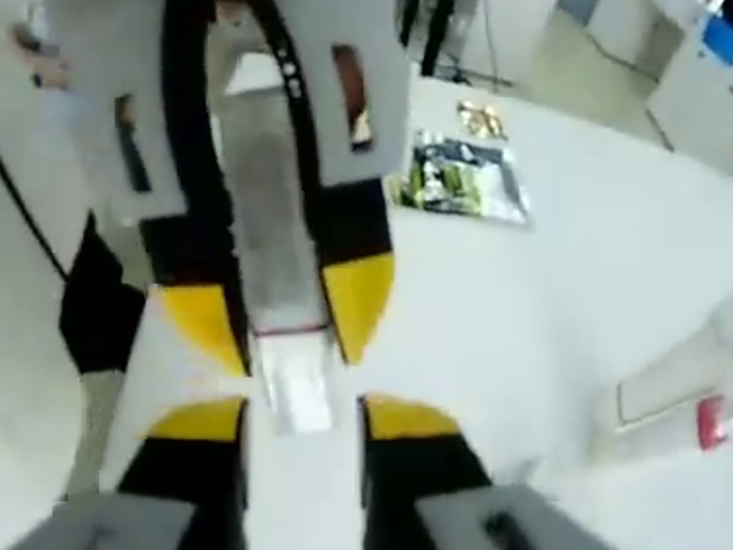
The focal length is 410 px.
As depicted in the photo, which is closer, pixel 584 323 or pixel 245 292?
pixel 245 292

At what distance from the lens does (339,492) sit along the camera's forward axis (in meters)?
0.25

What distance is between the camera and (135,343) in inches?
10.54

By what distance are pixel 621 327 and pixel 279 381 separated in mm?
378

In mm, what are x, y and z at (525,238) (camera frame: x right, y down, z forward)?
(168, -34, 403)

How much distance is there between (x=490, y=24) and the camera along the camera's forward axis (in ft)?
5.50

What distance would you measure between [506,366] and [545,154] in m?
0.30

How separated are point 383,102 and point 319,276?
0.193 ft

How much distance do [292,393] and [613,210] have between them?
1.603 ft

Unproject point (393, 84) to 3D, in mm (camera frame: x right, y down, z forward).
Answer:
(8, -50, 99)

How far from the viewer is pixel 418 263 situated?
360 mm

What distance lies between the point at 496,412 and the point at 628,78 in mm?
3531

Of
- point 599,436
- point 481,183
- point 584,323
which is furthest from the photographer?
point 481,183

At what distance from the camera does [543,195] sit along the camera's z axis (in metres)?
0.44

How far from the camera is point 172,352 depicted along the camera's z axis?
0.896 ft

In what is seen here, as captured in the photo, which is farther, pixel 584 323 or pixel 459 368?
pixel 584 323

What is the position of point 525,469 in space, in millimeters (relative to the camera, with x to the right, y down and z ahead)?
(131, 158, 283)

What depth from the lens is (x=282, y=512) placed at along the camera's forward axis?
23.7cm

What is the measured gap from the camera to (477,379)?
0.32 meters

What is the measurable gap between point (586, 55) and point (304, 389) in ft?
11.46

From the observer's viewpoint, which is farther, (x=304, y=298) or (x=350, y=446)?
(x=350, y=446)

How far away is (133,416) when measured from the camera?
0.796ft

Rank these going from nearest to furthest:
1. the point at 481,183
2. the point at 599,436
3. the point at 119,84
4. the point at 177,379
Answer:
1. the point at 119,84
2. the point at 177,379
3. the point at 599,436
4. the point at 481,183
